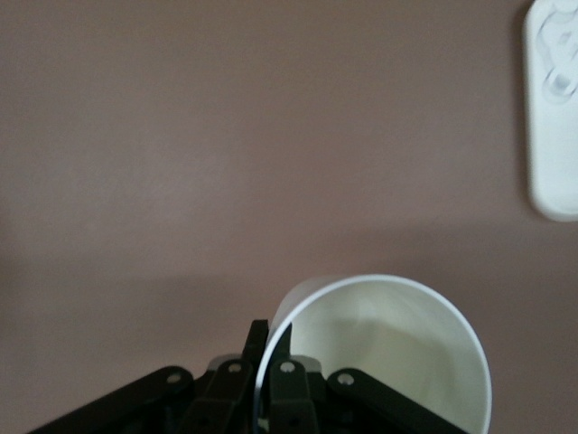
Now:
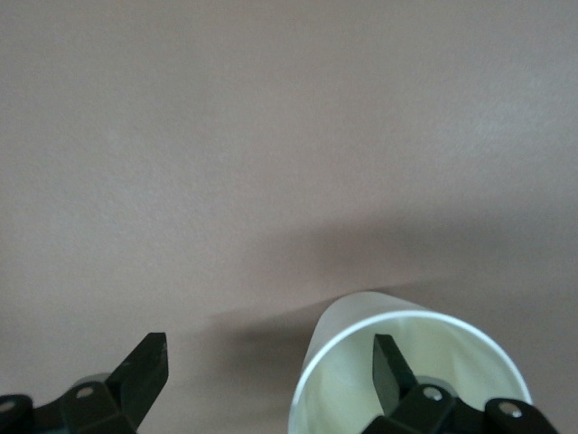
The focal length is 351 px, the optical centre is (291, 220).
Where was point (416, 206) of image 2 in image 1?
[253, 291]
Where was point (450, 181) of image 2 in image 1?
[273, 280]
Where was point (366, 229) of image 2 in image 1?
[223, 299]
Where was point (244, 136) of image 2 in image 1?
[164, 237]
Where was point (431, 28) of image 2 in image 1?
[277, 195]
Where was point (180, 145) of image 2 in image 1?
[127, 236]
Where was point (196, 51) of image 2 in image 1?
[144, 185]
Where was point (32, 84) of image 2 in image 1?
[47, 186]
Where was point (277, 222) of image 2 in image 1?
[176, 288]
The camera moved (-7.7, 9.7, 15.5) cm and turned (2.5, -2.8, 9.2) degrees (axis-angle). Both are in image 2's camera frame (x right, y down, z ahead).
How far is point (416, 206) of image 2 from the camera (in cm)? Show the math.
Match in image 1: (253, 291)
Lens distortion: small
With the camera's turn undone = (253, 291) rotated by (-2.5, 2.8, -9.2) degrees = (283, 311)
Shift in x = 283 − 416 = -133 px
Pixels from centre = 283 − 291 = -8 px
Depth = (focal length × move right − pixels from centre × move ahead) ÷ shift = (351 × (-7.7) − (-8) × 15.5) ÷ (-133) = (-2702.7 − (-124)) ÷ (-133) = -2578.7 ÷ (-133) = 19.4 cm
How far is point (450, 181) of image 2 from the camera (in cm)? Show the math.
Match in image 1: (273, 280)
Lens distortion: small
With the camera's turn undone = (273, 280) rotated by (-2.5, 2.8, -9.2) degrees = (301, 297)
Shift in x = 301 − 450 = -149 px
Pixels from centre = 301 − 291 = 10 px
Depth = (focal length × move right − pixels from centre × move ahead) ÷ shift = (351 × (-7.7) − 10 × 15.5) ÷ (-149) = (-2702.7 − 155) ÷ (-149) = -2857.7 ÷ (-149) = 19.2 cm
